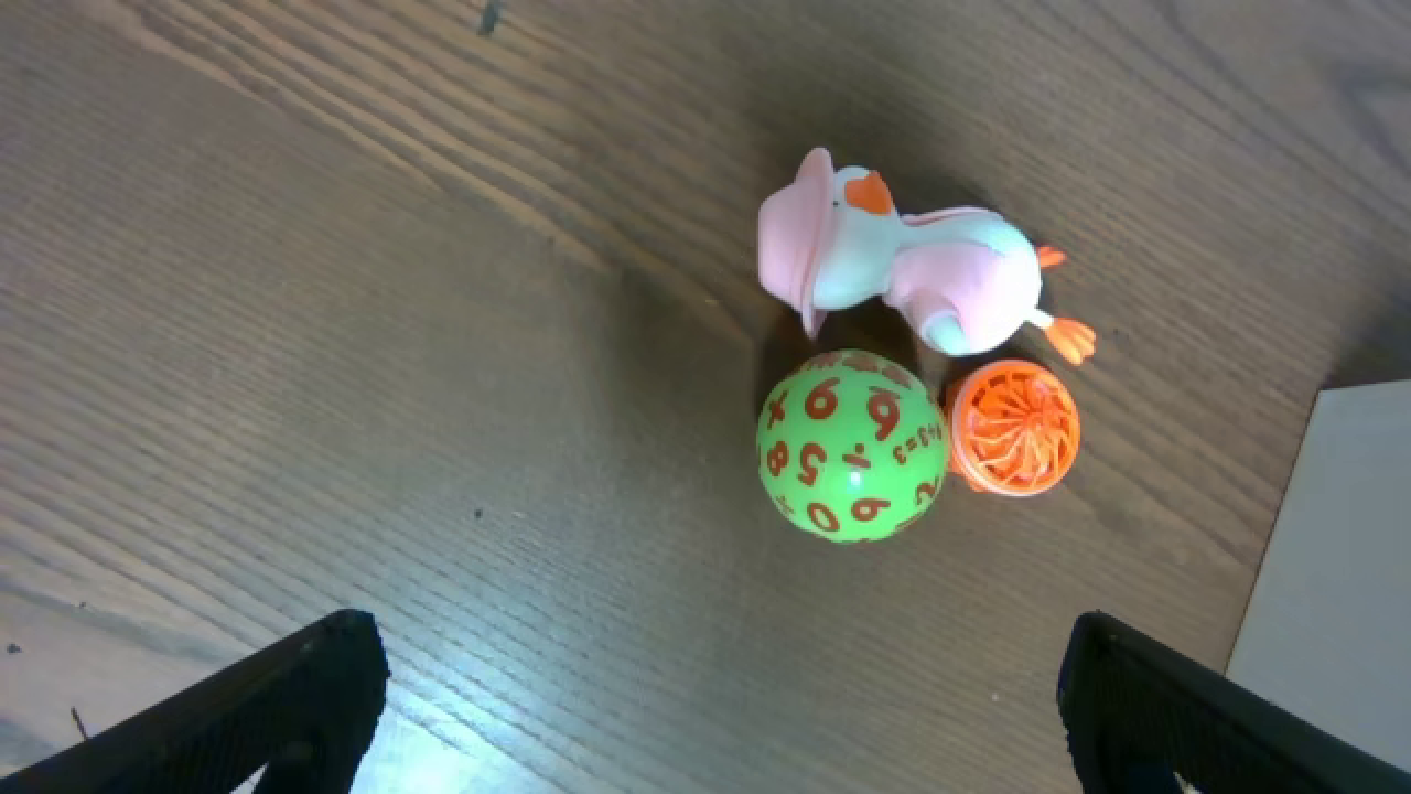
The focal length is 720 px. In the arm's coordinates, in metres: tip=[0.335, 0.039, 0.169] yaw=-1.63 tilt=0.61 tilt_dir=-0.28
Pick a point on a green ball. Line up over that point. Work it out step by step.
Green ball: pixel (854, 442)
Where the gripper would land: (634, 550)
Offset right in the image ≈ 0.063 m
Offset up in the image ≈ 0.038 m
Image right, in the arm's axes = (cos(yaw), sin(yaw)) = (cos(-1.63), sin(-1.63)) = (-0.059, -0.998)
Image up, in the arm's axes = (-sin(yaw), cos(yaw)) = (0.998, -0.059)
Move = offset right * image right + offset up * image up = 0.063 * (-0.059, -0.998) + 0.038 * (0.998, -0.059) = (0.034, -0.065) m
Goal = tip + move = (0.335, 0.039) + (0.034, -0.065) = (0.369, -0.026) m
Length of the move = sqrt(0.034^2 + (-0.065)^2) = 0.073 m
Already lined up (within 0.02 m)? 0.073 >= 0.02, so no
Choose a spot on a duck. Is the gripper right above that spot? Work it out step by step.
Duck: pixel (949, 263)
Where the gripper would land: (634, 550)
Offset right in the image ≈ 0.105 m
Offset up in the image ≈ 0.101 m
Image right, in the arm's axes = (cos(yaw), sin(yaw)) = (cos(-1.63), sin(-1.63)) = (-0.059, -0.998)
Image up, in the arm's axes = (-sin(yaw), cos(yaw)) = (0.998, -0.059)
Move = offset right * image right + offset up * image up = 0.105 * (-0.059, -0.998) + 0.101 * (0.998, -0.059) = (0.095, -0.111) m
Goal = tip + move = (0.335, 0.039) + (0.095, -0.111) = (0.430, -0.072) m
Length of the move = sqrt(0.095^2 + (-0.111)^2) = 0.146 m
Lined up (within 0.02 m)? 0.146 >= 0.02, so no
